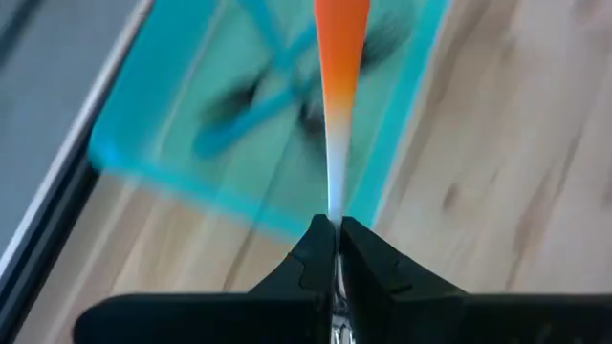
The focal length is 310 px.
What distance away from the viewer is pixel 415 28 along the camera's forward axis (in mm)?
259

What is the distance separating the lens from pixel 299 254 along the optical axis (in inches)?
2.96

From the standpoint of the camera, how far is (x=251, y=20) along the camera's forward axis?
26.0 cm

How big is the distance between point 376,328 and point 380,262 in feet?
0.046

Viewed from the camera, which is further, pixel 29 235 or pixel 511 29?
pixel 511 29

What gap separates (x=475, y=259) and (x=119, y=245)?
0.287 m

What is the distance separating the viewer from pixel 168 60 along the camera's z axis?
245 mm

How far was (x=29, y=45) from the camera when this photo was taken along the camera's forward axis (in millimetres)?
258

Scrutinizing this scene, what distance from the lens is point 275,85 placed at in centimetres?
25.5

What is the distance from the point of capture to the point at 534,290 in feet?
0.797

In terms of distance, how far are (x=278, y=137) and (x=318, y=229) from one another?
6.69 inches

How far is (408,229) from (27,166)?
310 mm

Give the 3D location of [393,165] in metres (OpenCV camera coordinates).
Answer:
(0.069, -0.008, 0.251)

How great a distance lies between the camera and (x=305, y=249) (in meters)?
0.078

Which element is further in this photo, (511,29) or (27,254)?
(511,29)

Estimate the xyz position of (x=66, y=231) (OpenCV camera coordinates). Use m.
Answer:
(-0.194, 0.045, 0.245)
